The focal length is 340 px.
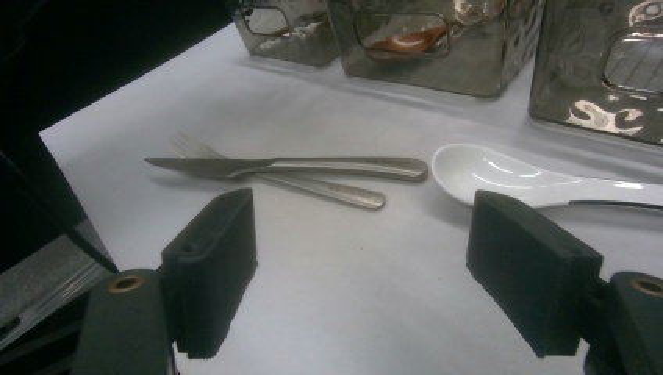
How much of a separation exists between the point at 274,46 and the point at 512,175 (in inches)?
11.99

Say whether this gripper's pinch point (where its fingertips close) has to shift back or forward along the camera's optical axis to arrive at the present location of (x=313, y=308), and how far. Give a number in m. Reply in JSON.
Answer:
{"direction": "forward", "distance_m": 0.060}

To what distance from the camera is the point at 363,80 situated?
0.318 metres

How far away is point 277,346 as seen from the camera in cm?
16.3

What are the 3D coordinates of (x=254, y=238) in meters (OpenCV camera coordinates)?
(-0.022, 0.014, 0.095)

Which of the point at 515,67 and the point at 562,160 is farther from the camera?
the point at 515,67

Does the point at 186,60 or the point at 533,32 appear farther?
the point at 186,60

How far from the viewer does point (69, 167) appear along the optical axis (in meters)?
0.357

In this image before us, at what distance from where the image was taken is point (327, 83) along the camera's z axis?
0.332 m

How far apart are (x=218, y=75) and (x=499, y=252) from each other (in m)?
0.414

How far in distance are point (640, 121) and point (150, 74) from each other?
1.785 feet

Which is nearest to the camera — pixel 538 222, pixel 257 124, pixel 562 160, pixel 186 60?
pixel 538 222

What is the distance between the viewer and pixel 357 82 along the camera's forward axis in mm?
317

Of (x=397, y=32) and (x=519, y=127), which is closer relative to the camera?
(x=519, y=127)

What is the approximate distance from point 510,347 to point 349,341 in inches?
2.65

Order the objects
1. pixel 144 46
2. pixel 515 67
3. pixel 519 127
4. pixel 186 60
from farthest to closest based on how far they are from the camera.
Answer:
pixel 144 46 → pixel 186 60 → pixel 515 67 → pixel 519 127

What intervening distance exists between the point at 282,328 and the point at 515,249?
0.126 m

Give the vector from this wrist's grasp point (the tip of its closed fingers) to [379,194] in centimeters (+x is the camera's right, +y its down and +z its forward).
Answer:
(2.1, -0.2, 9.8)

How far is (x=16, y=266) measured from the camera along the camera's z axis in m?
1.315

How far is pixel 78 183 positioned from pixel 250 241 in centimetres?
32.7

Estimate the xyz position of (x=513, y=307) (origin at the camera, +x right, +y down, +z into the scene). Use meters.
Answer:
(0.043, 0.028, 0.080)

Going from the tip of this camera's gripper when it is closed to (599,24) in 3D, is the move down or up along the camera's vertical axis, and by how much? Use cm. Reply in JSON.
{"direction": "up", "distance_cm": 8.4}

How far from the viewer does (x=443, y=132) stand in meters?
0.237

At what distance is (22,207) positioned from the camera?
1.093m

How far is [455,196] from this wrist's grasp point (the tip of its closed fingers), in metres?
0.084

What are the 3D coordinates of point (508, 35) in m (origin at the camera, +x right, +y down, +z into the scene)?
(0.114, -0.098, 0.217)

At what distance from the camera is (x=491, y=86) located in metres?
0.237
